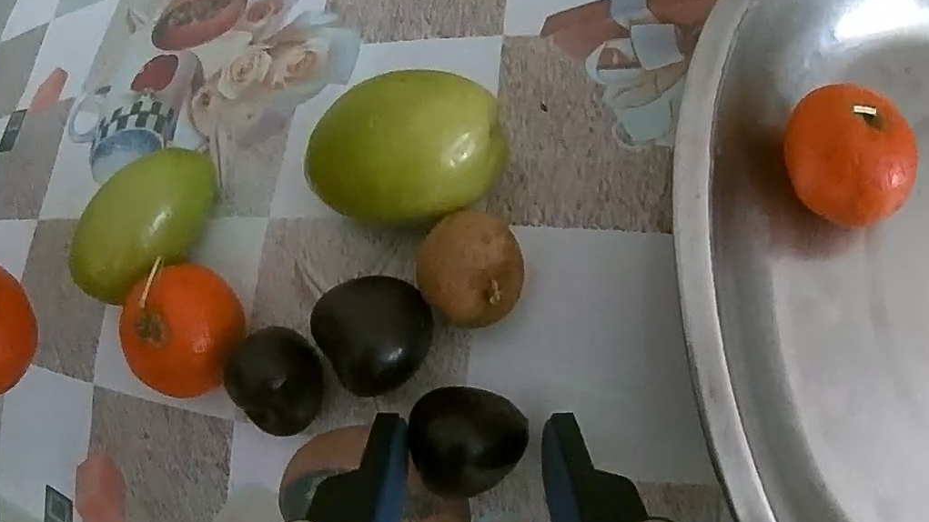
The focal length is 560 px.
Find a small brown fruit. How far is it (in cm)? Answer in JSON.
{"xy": [469, 263], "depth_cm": 11.8}
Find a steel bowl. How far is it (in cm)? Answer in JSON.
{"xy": [918, 402], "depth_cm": 10.7}
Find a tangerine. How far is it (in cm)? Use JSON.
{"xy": [180, 324], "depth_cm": 12.5}
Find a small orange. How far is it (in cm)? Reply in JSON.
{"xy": [847, 144], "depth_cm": 10.1}
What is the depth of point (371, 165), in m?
0.120
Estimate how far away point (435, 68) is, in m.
0.157
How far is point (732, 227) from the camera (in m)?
0.111
